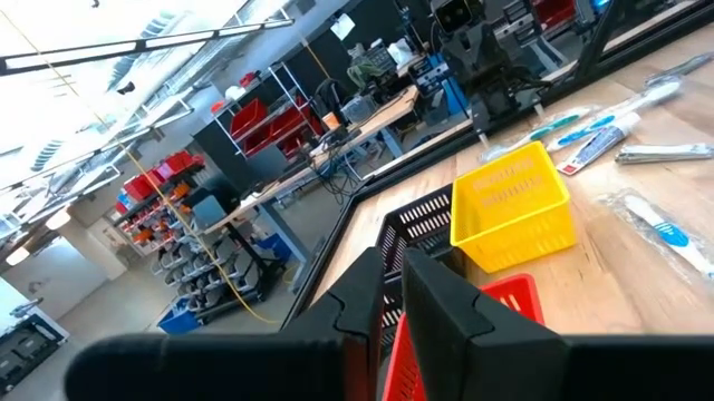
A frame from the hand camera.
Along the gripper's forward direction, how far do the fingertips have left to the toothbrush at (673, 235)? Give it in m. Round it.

0.16

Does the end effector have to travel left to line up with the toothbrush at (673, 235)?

nope

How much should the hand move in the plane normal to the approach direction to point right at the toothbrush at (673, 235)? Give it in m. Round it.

0.23 right, then 0.06 down

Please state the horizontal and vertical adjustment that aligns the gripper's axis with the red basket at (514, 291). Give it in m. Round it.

0.10 right, then 0.10 down

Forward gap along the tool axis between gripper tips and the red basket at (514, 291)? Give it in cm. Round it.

13

